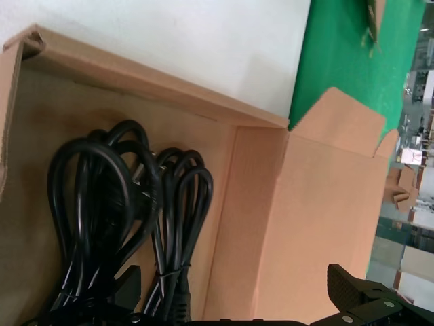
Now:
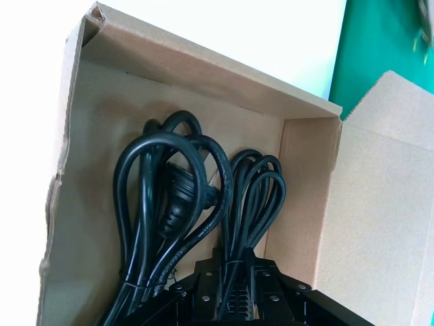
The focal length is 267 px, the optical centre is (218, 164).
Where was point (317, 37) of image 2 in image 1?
[279, 19]
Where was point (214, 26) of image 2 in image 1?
[189, 10]
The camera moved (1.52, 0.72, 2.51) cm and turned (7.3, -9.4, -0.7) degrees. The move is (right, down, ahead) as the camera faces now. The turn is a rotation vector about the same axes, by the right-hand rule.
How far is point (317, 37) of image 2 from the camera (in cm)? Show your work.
In image 1: (279, 19)
Lens distortion: small
With the camera's turn undone = (279, 19) rotated by (-7.3, 9.4, 0.7) degrees = (324, 55)
Shift in y = 55 - 37 = 18 px
Pixels from centre = 55 - 164 = -109 px
Depth = (focal length * move down - pixels from centre * move ahead) / shift = (267 * 0.72 - (-109) * 2.51) / 18 = (192.24 - (-273.59)) / 18 = 465.83 / 18 = 25.9 cm
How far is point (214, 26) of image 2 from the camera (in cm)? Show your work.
In image 1: (189, 10)
Lens distortion: small
With the camera's turn undone = (189, 10) rotated by (-7.3, 9.4, 0.7) degrees = (235, 53)
Shift in y = 53 - 26 = 27 px
Pixels from centre = 53 - 164 = -111 px
Depth = (focal length * move down - pixels from centre * move ahead) / shift = (267 * 0.72 - (-111) * 2.51) / 27 = (192.24 - (-278.61)) / 27 = 470.85 / 27 = 17.4 cm
